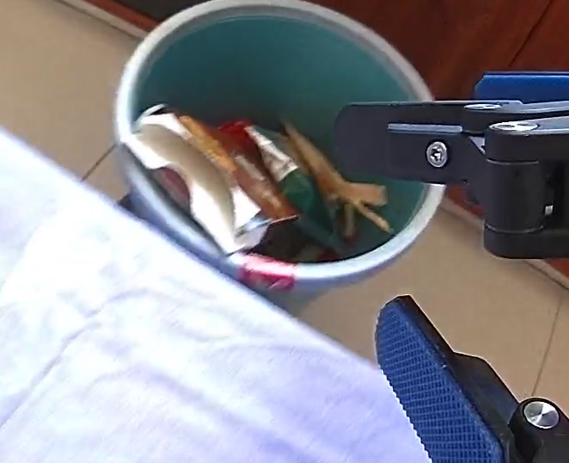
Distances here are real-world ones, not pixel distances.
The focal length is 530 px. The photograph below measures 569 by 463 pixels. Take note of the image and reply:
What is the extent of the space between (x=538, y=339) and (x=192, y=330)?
78.4cm

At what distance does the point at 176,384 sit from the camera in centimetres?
21.1

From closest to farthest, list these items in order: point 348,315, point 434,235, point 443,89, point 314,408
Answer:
point 314,408, point 443,89, point 348,315, point 434,235

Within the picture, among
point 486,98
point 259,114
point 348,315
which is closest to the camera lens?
point 486,98

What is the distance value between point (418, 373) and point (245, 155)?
0.332m

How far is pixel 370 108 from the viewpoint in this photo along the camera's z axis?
0.127 m

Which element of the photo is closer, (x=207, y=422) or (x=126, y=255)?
(x=207, y=422)

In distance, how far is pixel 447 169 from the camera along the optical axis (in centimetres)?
10.9

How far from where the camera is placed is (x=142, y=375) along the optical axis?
0.686 ft

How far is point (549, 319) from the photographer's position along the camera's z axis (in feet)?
2.763

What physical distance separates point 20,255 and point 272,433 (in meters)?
0.137

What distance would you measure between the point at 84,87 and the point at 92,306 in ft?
2.356

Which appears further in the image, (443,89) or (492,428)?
(443,89)

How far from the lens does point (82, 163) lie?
0.774 meters

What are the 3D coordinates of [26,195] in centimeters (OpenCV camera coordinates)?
(-12.2, -1.5, 22.9)

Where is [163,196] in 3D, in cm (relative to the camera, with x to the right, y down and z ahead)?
(-6.9, -2.0, 29.6)

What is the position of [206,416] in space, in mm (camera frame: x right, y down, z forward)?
(-29, 77, 209)

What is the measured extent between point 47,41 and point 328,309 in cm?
67.9

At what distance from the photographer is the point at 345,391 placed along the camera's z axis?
0.740 ft

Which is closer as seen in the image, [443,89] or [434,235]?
[443,89]

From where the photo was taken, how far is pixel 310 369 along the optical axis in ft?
0.742

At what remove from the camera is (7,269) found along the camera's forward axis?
0.213 meters

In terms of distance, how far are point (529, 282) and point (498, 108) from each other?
2.854 feet
